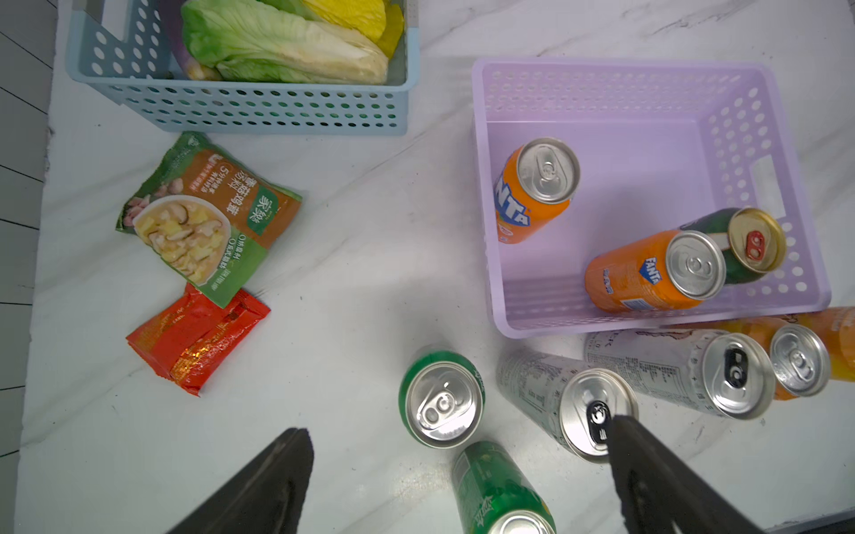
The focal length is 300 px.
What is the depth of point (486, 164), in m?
0.271
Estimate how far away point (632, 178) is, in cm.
37.3
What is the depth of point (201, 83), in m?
0.264
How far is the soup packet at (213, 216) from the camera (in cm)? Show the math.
True size ≈ 13.7 cm
Opposite edges: (154, 172), (265, 255)
Size in the image = √((265 - 154)² + (255 - 172)²) = 139 px
Depth = focal length × true size / size in the image = 300 × 13.7 / 139 = 29.6 cm
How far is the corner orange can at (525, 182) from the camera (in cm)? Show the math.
True size ≈ 5.9 cm
Opposite edges: (508, 159), (552, 218)
Size in the image = √((552 - 508)² + (218 - 159)²) = 74 px
Depth = focal length × true size / size in the image = 300 × 5.9 / 74 = 23.9 cm
